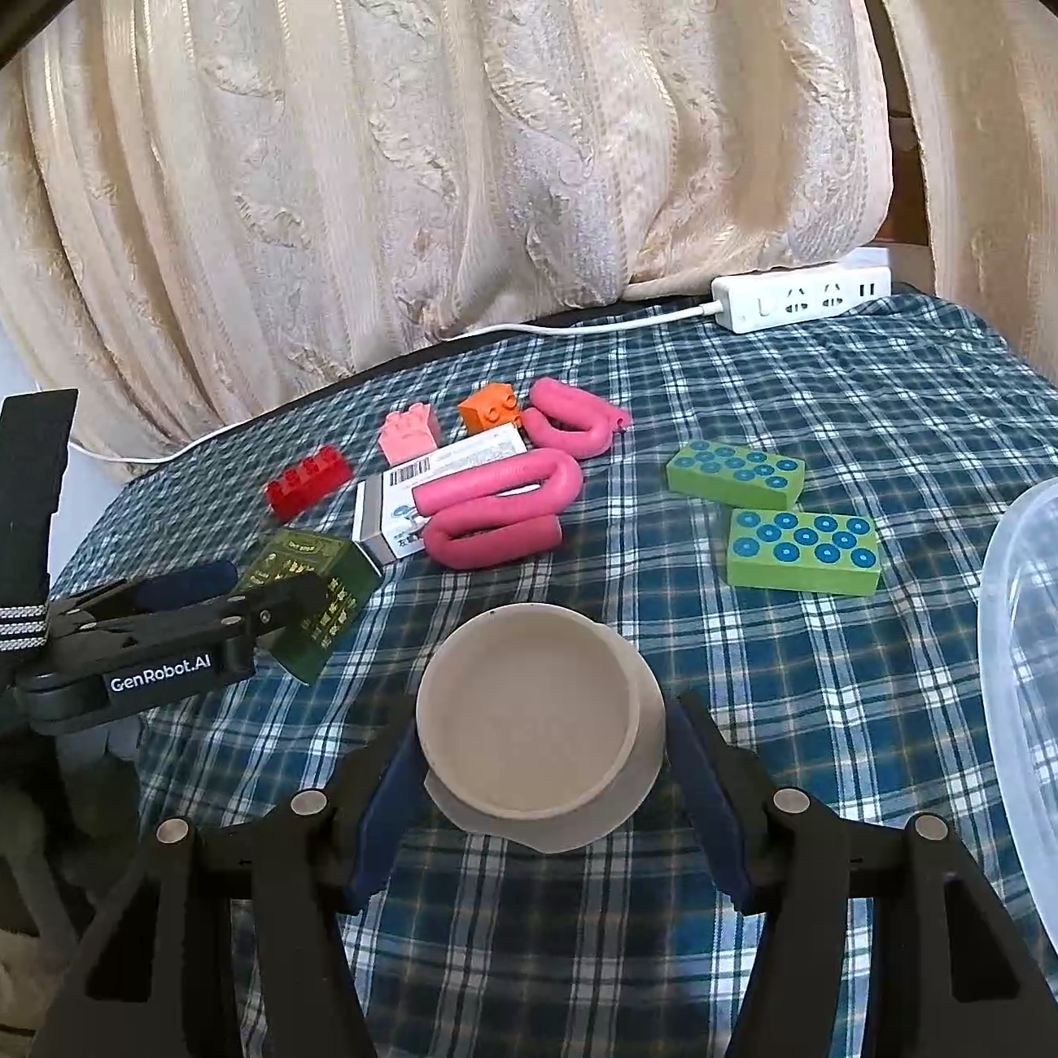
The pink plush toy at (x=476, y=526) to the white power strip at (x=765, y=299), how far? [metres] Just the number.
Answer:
0.306
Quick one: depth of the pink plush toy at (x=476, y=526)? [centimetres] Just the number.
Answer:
23.3
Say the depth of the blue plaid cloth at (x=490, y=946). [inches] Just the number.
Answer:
4.5
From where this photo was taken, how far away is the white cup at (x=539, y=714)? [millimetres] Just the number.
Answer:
105
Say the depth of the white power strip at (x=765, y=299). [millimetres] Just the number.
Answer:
336
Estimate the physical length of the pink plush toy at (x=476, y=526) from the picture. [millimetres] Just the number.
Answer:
76
